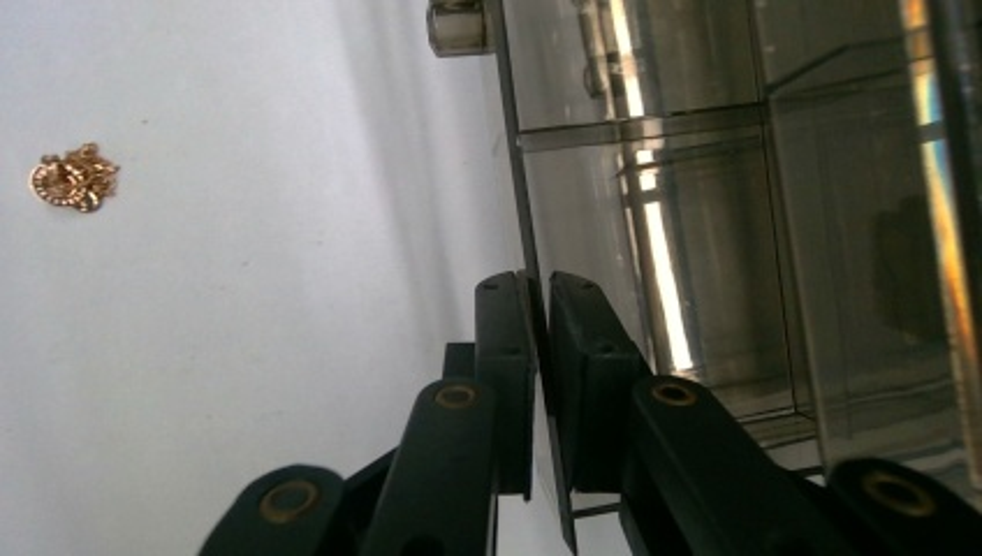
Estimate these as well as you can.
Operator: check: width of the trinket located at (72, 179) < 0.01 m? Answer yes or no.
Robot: no
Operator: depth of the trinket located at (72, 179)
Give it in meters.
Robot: 0.145 m
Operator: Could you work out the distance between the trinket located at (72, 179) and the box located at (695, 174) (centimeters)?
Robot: 18.5 cm
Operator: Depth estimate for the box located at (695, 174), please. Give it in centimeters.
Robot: 15.6 cm
